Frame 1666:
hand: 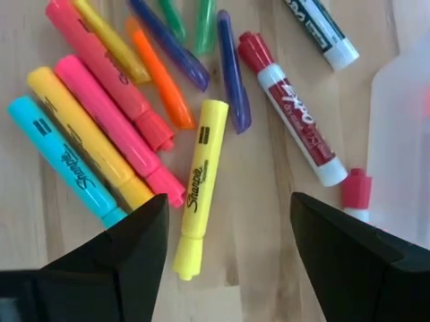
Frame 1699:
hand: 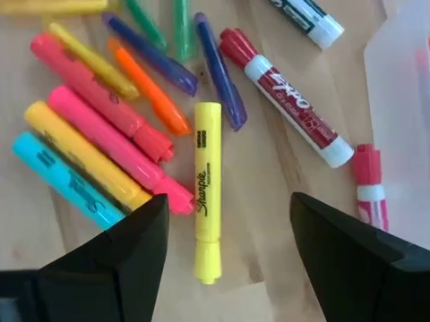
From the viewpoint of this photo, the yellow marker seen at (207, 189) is 7.5 in away.
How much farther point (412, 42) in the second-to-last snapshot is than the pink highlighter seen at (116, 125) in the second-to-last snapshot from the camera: 1.5 in.
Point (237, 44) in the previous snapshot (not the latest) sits 8.3 in from the camera.
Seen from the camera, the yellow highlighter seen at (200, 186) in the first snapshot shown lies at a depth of 7.5 in.
